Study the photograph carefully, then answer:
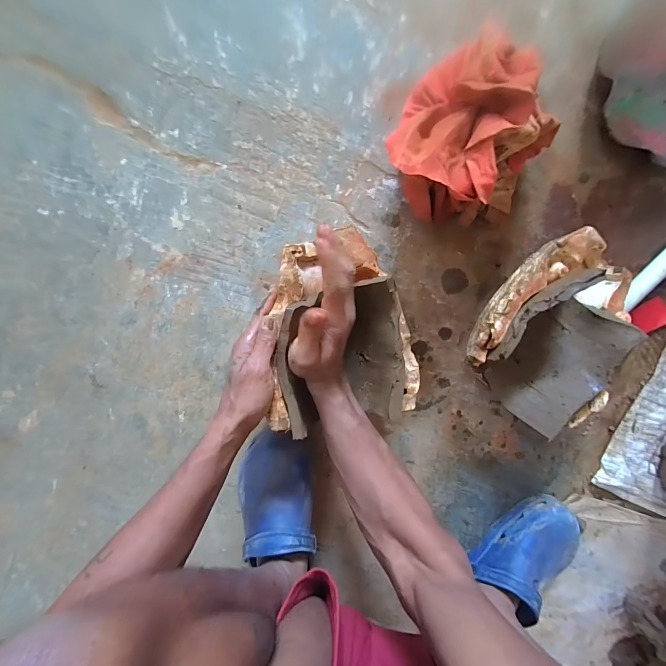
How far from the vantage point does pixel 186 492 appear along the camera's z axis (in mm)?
306

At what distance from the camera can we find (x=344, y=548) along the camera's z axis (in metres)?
0.539

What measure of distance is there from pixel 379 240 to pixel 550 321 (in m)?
0.256

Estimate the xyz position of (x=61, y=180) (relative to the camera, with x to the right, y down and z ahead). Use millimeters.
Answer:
(-355, -200, 416)

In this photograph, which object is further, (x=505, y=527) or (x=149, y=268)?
(x=505, y=527)

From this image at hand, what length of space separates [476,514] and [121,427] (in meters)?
0.569

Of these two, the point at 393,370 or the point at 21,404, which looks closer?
the point at 393,370

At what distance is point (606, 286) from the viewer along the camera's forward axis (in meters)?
0.419

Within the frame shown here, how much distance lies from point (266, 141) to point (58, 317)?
0.373 meters

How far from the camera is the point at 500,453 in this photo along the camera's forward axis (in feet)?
1.644

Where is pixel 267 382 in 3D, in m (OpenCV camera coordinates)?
(-0.070, 0.053, 0.339)

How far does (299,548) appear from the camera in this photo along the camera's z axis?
40.7 cm

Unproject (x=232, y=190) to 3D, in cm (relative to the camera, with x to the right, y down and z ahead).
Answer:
(-13.6, -19.3, 43.1)

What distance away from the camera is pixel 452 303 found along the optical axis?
46.4 centimetres

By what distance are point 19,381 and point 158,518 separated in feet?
1.133

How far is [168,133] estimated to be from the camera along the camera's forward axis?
0.415 meters

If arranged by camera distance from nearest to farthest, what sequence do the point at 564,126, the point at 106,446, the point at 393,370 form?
the point at 393,370
the point at 564,126
the point at 106,446

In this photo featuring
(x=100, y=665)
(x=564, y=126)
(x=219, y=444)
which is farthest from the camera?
(x=564, y=126)

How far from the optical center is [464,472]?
0.507 m

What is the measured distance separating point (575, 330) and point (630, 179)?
0.228 meters

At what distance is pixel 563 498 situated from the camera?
20.24 inches

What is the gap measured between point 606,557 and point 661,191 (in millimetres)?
575

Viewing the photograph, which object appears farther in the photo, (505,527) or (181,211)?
(505,527)
